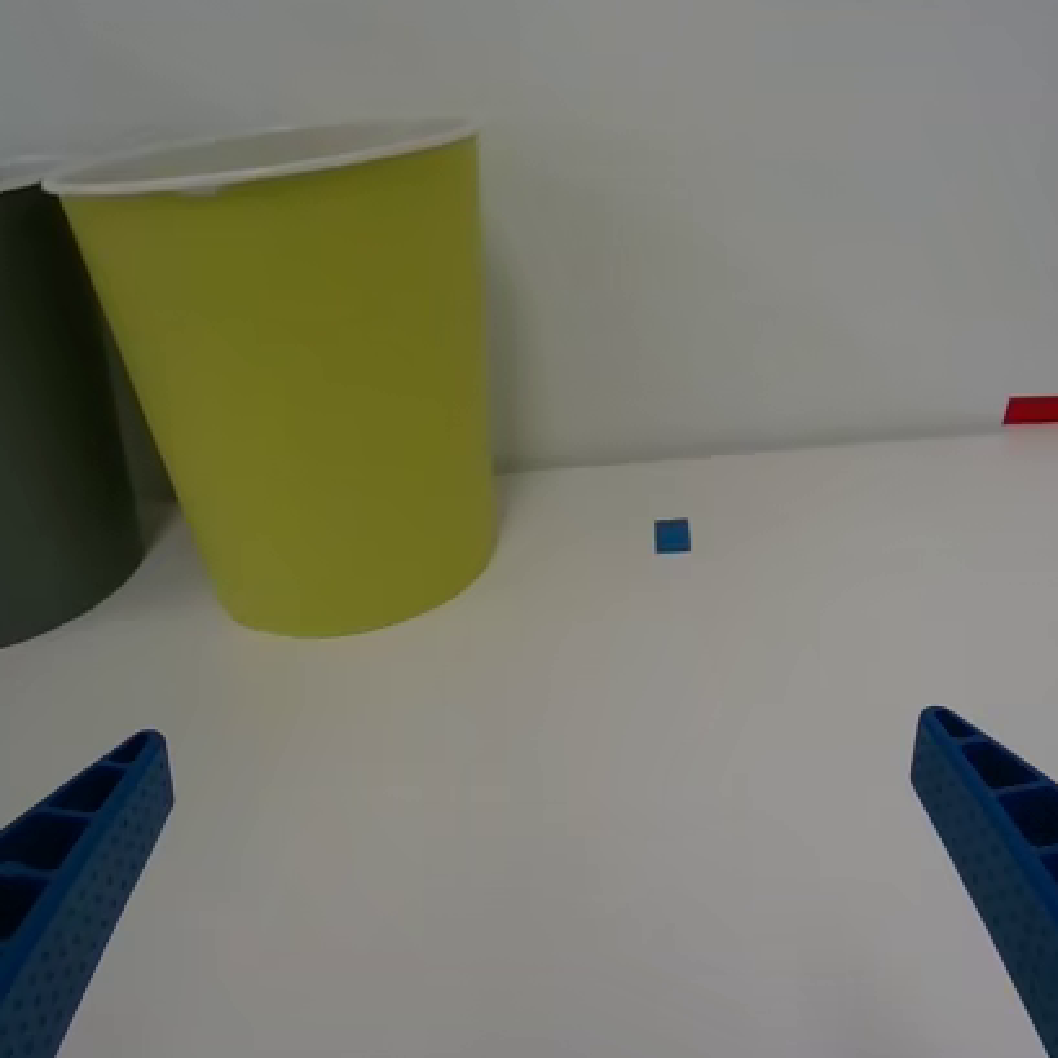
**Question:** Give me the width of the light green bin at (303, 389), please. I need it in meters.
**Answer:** 0.18 meters

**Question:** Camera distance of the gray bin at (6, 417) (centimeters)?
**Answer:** 53 centimeters

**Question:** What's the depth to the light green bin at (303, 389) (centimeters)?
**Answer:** 46 centimeters

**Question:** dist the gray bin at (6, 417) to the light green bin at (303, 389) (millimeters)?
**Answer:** 184 millimeters

